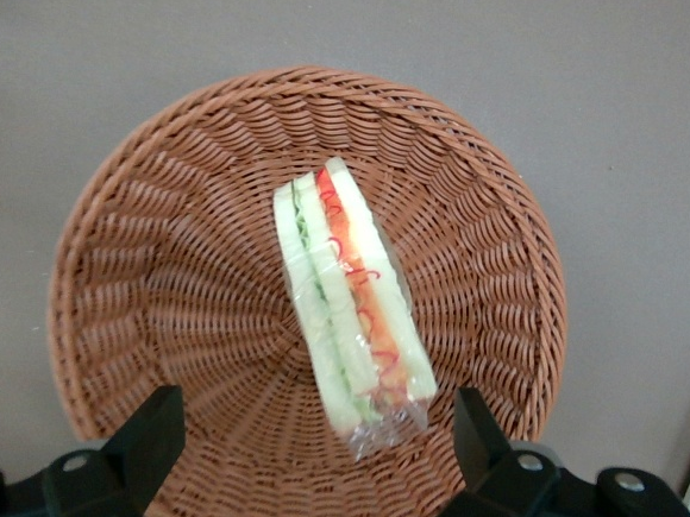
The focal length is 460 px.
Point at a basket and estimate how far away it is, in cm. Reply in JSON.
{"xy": [151, 253], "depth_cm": 29.6}
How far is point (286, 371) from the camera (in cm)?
30.1
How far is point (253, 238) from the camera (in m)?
0.29
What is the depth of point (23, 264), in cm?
30.8
